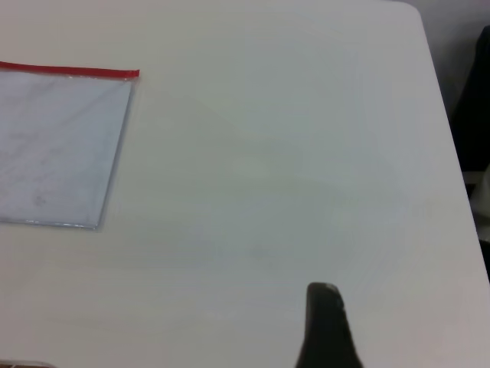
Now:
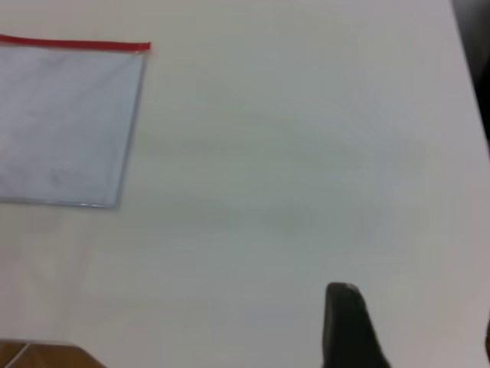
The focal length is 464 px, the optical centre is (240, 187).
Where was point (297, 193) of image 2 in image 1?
[279, 215]
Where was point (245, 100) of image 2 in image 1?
[229, 126]
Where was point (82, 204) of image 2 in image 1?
[65, 224]
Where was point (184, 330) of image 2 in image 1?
[165, 351]
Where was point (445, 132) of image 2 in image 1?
[422, 159]
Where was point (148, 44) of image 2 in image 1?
[137, 71]
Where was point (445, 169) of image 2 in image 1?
[423, 194]
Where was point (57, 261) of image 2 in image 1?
[38, 282]
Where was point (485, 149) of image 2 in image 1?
[460, 175]
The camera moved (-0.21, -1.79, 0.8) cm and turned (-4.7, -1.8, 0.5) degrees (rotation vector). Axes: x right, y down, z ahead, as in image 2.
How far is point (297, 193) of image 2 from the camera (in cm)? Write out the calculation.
In image 1: (279, 215)
Lens distortion: small
Without the rotation = (279, 215) rotated by (4.7, 1.8, -0.5) degrees = (294, 177)
Disparity in y = 177 - 193 = -16 px
Pixels from centre = 177 - 187 = -10 px
Depth = (focal length * move down - pixels from centre * move ahead) / disparity = (464 * (-1.79) - (-10) * 0.8) / (-16) = (-830.56 - (-8)) / (-16) = -822.56 / (-16) = 51.4 cm
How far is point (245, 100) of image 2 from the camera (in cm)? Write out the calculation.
In image 1: (229, 126)
Lens distortion: small
Without the rotation = (229, 126) rotated by (4.7, 1.8, -0.5) degrees = (243, 87)
Disparity in y = 87 - 100 = -13 px
Pixels from centre = 87 - 187 = -100 px
Depth = (focal length * move down - pixels from centre * move ahead) / disparity = (464 * (-1.79) - (-100) * 0.8) / (-13) = (-830.56 - (-80)) / (-13) = -750.56 / (-13) = 57.7 cm
